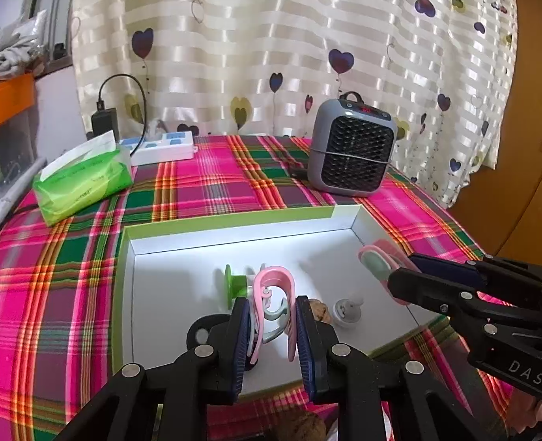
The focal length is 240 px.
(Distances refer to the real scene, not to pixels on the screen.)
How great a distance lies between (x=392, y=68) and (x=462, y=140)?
1.385 feet

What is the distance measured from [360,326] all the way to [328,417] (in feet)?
0.266

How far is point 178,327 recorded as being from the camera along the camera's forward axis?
0.156 meters

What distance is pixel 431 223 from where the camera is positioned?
33.3 cm

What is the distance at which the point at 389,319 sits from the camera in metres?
0.185

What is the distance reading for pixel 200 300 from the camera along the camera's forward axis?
177 millimetres

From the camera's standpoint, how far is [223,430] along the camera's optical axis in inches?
4.08

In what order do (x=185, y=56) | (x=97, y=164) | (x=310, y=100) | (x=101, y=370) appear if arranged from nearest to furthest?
1. (x=101, y=370)
2. (x=97, y=164)
3. (x=185, y=56)
4. (x=310, y=100)

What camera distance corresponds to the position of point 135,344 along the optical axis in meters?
0.136

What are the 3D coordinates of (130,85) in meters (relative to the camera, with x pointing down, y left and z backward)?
(-0.257, 0.257, -0.346)

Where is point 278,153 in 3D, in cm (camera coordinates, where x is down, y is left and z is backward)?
(-12.3, -1.3, -43.9)

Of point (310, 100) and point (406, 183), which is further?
point (310, 100)

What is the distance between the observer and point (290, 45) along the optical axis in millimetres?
413

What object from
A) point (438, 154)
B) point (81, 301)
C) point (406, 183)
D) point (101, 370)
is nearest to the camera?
point (101, 370)

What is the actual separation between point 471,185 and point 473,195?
0.124ft

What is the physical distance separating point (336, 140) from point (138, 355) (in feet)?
1.007

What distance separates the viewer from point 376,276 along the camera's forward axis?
0.454ft

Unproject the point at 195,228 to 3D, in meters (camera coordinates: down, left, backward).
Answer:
(0.007, 0.066, -0.206)

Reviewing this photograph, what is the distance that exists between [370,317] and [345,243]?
0.091m

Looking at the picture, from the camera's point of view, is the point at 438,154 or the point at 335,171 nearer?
the point at 335,171

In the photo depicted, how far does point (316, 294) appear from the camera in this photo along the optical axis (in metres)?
0.198

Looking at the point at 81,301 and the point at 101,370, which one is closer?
the point at 101,370

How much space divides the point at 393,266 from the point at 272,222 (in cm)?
12.7
